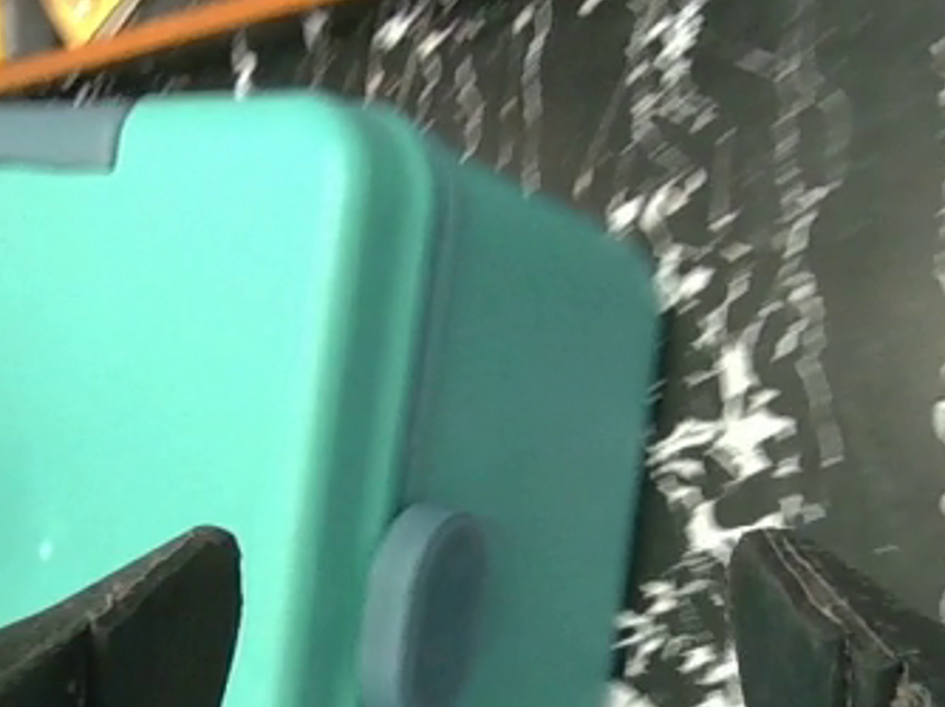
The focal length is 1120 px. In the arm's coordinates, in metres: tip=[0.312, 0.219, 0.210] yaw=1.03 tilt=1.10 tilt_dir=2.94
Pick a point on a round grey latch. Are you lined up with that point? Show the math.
Round grey latch: pixel (425, 581)
Spot straight below the gripper: (865, 554)
Offset right in the picture ≈ -0.055 m
Offset up in the picture ≈ -0.006 m
Picture right, in the arm's axes = (cos(yaw), sin(yaw)) = (cos(1.03), sin(1.03)) = (0.515, 0.857)
Picture up, in the arm's axes = (-sin(yaw), cos(yaw)) = (-0.857, 0.515)
Move = offset right · picture right + offset up · picture up = -0.055 · (0.515, 0.857) + (-0.006) · (-0.857, 0.515) = (-0.023, -0.050) m
Goal = tip + move = (0.312, 0.219) + (-0.023, -0.050) = (0.289, 0.169) m
Distance to move = √((-0.023)² + (-0.050)²) = 0.055 m
Lined up (within 0.02 m)? 0.055 ≥ 0.02, so no
